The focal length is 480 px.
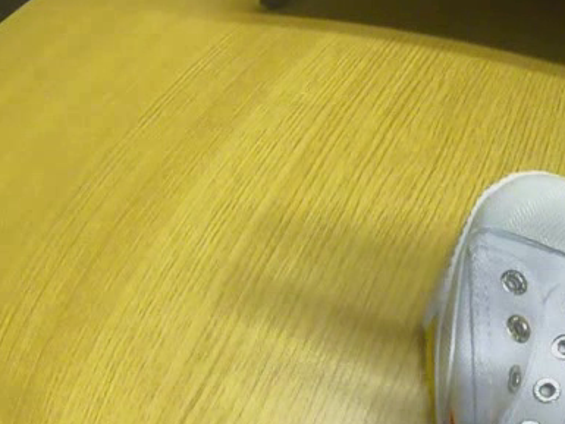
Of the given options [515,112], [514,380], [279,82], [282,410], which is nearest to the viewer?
[514,380]

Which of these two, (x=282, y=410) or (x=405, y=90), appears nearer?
(x=282, y=410)

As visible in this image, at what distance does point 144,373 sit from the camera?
20.2 centimetres

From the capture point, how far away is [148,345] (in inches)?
8.23

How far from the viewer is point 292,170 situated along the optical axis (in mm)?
238

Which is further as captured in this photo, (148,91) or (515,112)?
(148,91)

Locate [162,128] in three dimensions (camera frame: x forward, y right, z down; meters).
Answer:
(0.283, -0.076, -0.056)

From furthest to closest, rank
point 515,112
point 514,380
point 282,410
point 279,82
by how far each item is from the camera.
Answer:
point 279,82
point 515,112
point 282,410
point 514,380

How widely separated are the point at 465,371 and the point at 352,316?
6.5 centimetres

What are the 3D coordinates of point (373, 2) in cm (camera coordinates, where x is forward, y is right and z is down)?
(31.0, 5.0, -17.0)

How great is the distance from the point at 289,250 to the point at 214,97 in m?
0.129

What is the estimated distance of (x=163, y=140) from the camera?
10.89 inches

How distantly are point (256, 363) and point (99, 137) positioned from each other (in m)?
0.196

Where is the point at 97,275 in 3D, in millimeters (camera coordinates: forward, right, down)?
(237, -99, 33)

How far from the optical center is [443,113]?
0.235 m

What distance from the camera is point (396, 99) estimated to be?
0.249m

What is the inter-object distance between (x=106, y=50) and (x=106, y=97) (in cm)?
7.4

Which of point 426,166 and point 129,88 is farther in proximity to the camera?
point 129,88

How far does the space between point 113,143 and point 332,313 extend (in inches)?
7.35

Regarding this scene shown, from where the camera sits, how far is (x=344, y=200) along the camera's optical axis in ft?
0.725

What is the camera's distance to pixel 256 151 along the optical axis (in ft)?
0.828

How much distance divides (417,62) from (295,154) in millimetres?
97

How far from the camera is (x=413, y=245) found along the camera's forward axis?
0.651 feet
